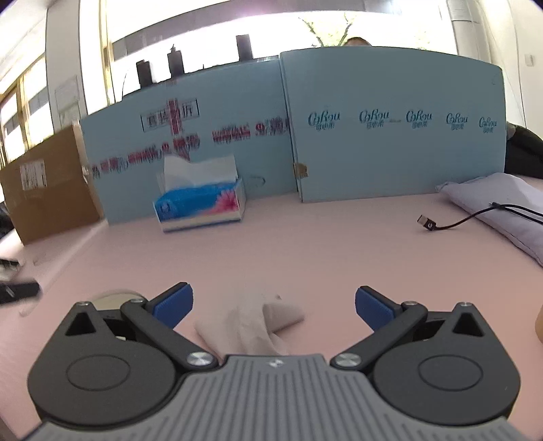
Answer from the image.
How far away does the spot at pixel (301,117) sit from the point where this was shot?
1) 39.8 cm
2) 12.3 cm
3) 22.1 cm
1

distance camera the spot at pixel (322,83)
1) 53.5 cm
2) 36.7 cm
2

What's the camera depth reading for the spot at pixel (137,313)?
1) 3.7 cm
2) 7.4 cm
2

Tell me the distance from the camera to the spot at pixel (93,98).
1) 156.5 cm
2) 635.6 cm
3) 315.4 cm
1

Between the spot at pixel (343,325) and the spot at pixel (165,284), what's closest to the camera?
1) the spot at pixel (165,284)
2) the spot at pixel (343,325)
2

